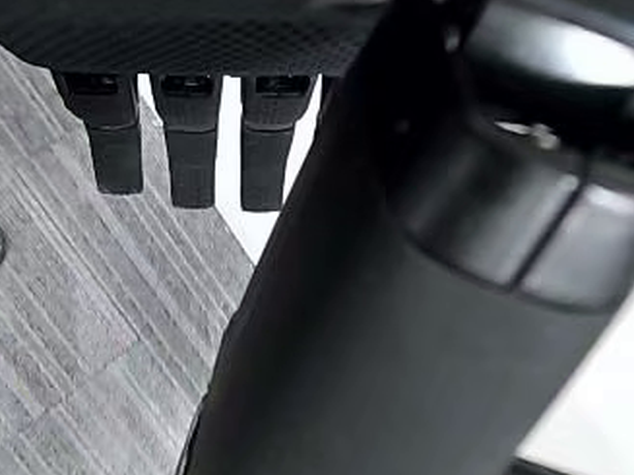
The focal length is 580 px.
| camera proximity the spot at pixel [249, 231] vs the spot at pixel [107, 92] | The spot at pixel [107, 92]. |
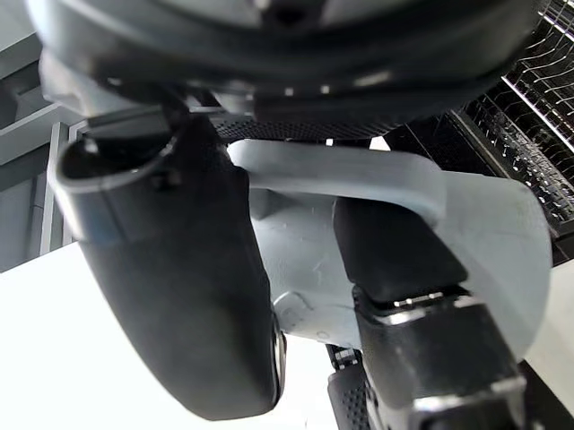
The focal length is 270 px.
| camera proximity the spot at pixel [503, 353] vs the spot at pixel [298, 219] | The spot at pixel [503, 353]. |
